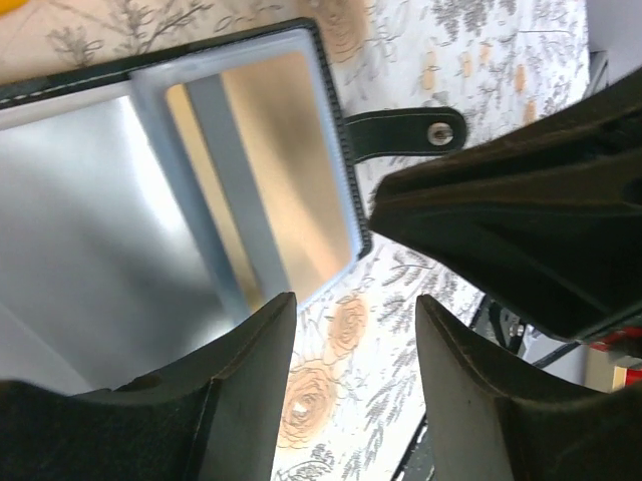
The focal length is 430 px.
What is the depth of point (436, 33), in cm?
23.9
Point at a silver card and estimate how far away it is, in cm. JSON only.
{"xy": [55, 220], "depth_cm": 11.1}
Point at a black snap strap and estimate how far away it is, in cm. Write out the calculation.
Position in the image: (401, 130)
Edges: (405, 108), (409, 156)
Span in the image = sqrt((409 - 405)^2 + (156 - 108)^2) = 48 px
Actual span: about 2.1 cm
Distance = focal length * actual span / span in the image = 430 * 2.1 / 48 = 18.8 cm
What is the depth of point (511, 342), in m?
0.372
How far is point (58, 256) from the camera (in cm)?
11.3
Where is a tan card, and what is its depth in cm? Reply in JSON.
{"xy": [286, 170], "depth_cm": 15.4}
